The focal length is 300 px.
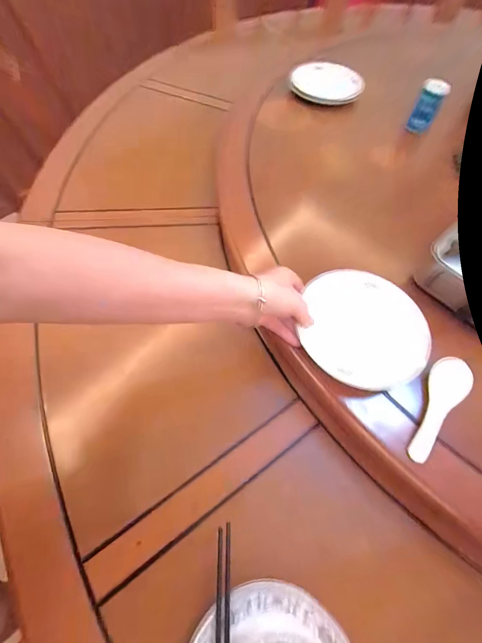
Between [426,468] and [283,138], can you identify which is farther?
[283,138]

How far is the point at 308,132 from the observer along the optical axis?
0.635 metres

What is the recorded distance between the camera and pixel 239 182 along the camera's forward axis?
672 millimetres

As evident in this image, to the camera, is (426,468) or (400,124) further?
(400,124)

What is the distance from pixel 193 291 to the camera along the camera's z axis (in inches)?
11.90

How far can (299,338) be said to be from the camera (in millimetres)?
387

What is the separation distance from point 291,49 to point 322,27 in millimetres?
121

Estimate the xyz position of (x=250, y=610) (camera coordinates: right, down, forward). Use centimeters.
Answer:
(1.0, 29.8, 30.5)

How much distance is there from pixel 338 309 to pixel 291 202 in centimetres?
40.0

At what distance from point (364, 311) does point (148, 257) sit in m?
0.295

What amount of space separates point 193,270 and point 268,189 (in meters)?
0.473

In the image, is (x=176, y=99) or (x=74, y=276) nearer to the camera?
(x=74, y=276)

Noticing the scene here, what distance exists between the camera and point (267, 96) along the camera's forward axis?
682 millimetres

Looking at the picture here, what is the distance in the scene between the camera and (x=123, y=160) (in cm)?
86.7

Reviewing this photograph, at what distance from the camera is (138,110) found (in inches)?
31.79

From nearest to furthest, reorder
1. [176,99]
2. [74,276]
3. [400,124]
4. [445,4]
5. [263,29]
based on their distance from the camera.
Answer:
[74,276] → [400,124] → [176,99] → [263,29] → [445,4]

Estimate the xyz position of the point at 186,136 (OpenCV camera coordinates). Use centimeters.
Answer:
(-15.9, -53.8, 86.0)

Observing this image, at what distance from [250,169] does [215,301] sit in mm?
444

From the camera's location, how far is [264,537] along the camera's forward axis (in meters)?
0.449

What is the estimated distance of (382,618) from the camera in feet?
1.368

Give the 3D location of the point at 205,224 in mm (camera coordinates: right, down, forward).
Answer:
(-70, -191, 587)

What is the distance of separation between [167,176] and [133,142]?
0.125 meters

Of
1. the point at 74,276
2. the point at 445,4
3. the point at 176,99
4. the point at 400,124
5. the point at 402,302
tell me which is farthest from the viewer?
the point at 445,4
